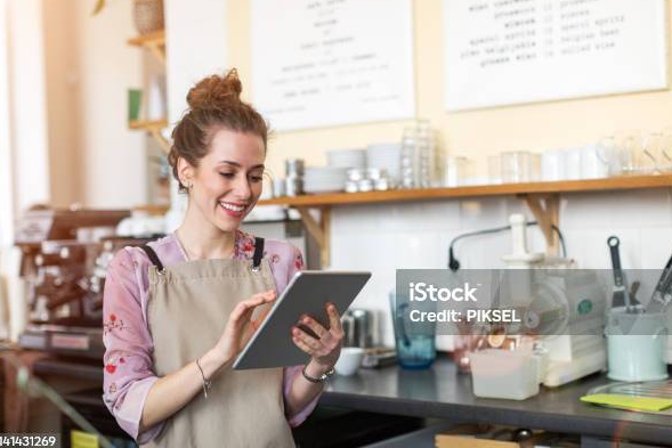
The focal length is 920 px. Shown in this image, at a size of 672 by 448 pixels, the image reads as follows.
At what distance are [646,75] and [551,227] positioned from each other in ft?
1.58

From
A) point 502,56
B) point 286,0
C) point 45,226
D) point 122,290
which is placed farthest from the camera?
point 45,226

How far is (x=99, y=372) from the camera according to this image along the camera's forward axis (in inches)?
117

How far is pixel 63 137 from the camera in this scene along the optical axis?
473cm

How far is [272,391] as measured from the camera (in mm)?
1690

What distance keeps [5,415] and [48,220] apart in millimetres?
1922

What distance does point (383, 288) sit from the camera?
294 centimetres

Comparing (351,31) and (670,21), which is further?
(351,31)

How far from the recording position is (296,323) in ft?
4.84

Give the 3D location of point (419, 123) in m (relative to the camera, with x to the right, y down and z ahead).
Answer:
(0.25, -0.30, 2.74)

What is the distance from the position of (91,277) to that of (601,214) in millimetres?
1822

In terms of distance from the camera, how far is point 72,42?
479 centimetres

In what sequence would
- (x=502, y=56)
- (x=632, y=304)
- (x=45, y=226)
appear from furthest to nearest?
1. (x=45, y=226)
2. (x=502, y=56)
3. (x=632, y=304)

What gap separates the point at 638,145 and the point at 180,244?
4.10 ft

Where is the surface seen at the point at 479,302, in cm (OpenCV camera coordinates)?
(25, 14, 161)

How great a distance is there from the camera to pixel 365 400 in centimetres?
227

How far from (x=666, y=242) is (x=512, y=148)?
0.49m

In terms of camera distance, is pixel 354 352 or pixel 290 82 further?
pixel 290 82

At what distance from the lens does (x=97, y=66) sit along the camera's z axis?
470cm

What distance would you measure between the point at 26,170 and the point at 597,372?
3240 millimetres

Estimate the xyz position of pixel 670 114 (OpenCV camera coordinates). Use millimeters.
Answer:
(846, -277, 2337)

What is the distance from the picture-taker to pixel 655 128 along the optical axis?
2.36m

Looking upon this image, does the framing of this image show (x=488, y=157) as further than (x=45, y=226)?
No
